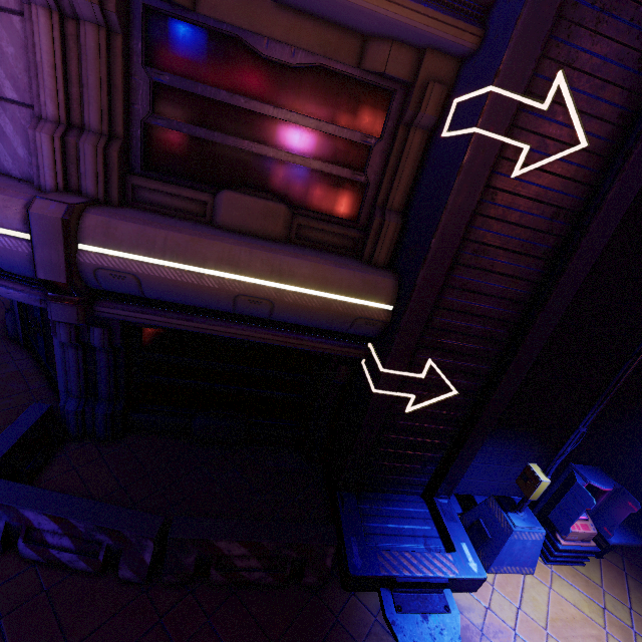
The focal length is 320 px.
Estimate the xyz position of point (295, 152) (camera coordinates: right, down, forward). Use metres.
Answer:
(-0.41, -2.68, 5.12)

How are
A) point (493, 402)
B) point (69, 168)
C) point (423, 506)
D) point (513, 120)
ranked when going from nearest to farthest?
point (513, 120) < point (69, 168) < point (493, 402) < point (423, 506)

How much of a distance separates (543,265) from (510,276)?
0.52 m

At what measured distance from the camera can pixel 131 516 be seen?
4.59 m

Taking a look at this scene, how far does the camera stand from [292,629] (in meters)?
4.59

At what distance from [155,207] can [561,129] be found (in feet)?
18.9

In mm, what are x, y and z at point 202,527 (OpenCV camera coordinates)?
(-1737, 3013, 4691)

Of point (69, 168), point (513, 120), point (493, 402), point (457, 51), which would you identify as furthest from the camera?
point (493, 402)

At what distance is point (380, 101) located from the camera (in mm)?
4938

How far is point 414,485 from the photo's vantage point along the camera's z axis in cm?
679

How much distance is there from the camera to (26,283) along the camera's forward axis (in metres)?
4.86

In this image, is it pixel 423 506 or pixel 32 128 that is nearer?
pixel 32 128

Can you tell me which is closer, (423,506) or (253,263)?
(253,263)

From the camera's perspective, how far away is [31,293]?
4.79 metres

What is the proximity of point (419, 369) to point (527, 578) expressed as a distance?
469cm

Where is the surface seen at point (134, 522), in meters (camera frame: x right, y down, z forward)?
(-2.63, 2.84, 4.54)

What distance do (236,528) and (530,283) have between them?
582 cm

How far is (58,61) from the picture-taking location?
159 inches

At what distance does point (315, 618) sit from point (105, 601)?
9.65 ft

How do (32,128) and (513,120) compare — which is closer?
(513,120)

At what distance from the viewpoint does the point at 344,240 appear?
5.59 metres

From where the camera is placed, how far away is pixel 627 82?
12.8 feet

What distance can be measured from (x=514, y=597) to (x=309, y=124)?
878 cm
